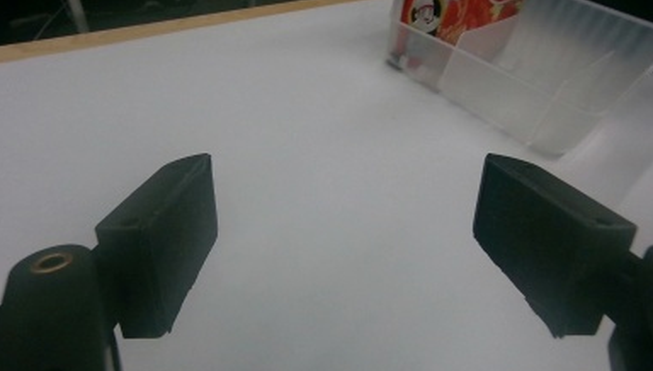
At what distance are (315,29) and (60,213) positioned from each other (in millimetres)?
359

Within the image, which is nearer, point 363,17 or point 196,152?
point 196,152

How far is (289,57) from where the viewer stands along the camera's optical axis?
40.5cm

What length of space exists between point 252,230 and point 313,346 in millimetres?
81

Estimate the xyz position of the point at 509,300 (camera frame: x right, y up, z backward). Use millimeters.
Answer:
(110, -69, -222)

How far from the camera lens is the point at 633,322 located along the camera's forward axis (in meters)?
0.07

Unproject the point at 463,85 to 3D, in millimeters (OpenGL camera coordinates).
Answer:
(133, 97, -359)

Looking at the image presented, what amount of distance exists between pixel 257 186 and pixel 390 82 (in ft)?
0.69

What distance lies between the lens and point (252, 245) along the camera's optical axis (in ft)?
0.74

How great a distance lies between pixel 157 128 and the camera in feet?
0.95

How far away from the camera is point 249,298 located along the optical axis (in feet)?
0.66

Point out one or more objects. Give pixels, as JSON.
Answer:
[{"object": "bin", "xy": [539, 77]}]

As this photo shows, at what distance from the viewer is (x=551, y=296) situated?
8.0cm

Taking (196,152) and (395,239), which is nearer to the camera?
(395,239)

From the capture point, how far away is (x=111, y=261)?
0.07 metres

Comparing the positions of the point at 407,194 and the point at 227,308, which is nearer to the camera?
the point at 227,308

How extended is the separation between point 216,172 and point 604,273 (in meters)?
0.24

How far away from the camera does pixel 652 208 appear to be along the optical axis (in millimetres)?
304
